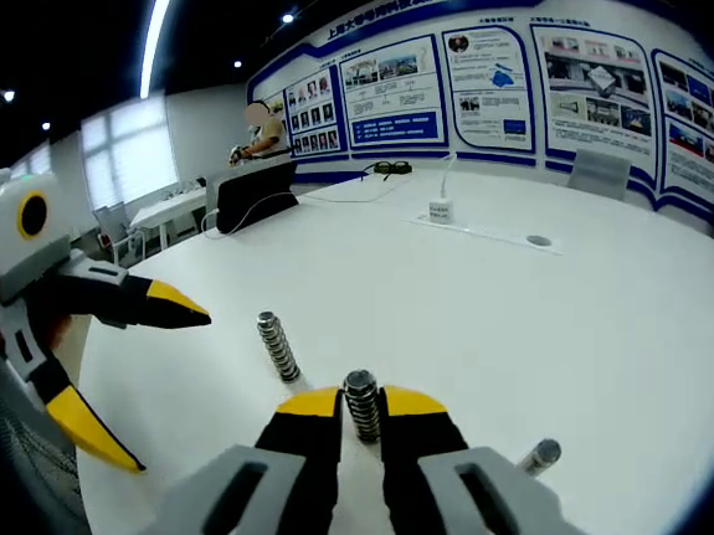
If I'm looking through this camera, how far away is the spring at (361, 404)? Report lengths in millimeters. 107 mm
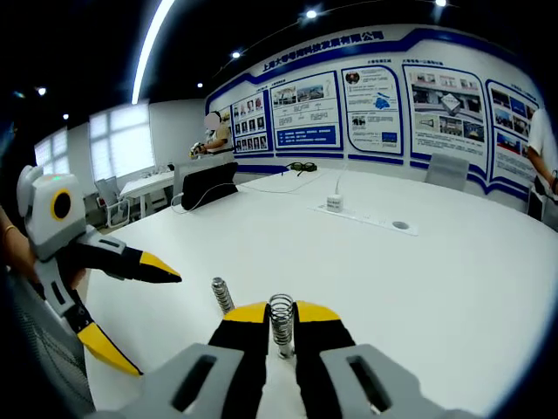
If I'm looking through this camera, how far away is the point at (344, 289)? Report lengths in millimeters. 212 mm
